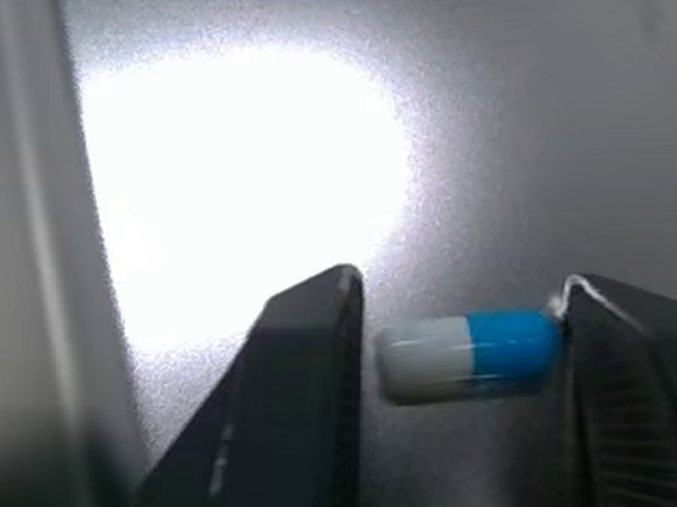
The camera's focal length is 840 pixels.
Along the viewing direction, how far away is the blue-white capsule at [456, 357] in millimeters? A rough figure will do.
99
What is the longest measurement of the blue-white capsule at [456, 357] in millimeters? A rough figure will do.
22
